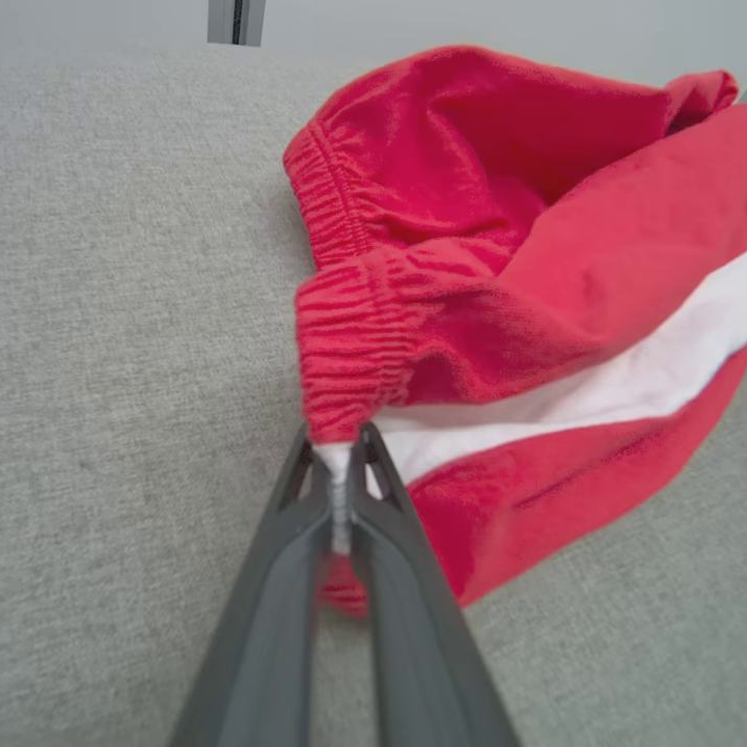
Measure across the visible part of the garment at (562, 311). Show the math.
Physical span ≈ 15.5 cm
Opposite edges: (414, 56), (662, 484)
Apparent span = √((662 − 414)² + (484 − 56)²) = 495 px
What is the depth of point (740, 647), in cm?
14.3
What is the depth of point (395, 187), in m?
0.173
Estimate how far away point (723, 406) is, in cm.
17.6
